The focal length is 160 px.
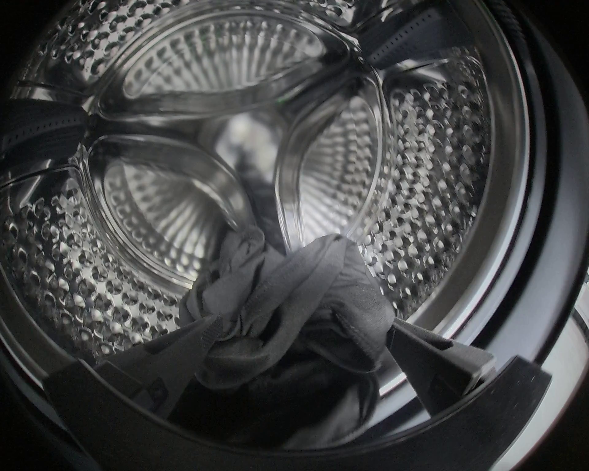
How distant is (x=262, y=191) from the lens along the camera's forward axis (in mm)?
199

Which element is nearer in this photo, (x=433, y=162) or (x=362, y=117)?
(x=433, y=162)

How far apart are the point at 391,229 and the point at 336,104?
210mm

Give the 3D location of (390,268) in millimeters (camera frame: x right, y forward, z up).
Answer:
(153, 226, -53)

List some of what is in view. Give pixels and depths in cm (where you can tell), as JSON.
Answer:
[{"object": "steel drum", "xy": [153, 203], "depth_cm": 17.1}, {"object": "crumpled grey garment", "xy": [294, 307]}]

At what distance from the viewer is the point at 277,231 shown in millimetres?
213

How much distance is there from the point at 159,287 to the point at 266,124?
0.28 m

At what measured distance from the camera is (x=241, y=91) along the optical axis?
0.446ft

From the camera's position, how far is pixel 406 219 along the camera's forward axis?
0.22m

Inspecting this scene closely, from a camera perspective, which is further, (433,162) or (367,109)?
(367,109)

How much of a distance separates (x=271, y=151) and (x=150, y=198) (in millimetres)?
173

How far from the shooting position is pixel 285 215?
0.21 m

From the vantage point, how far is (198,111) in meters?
0.14

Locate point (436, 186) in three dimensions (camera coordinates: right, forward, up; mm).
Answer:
(200, 173, 68)

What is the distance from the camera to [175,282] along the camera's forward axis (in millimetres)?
217

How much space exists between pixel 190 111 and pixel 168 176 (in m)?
0.08

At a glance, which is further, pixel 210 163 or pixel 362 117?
pixel 362 117

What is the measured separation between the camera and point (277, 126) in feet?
0.57
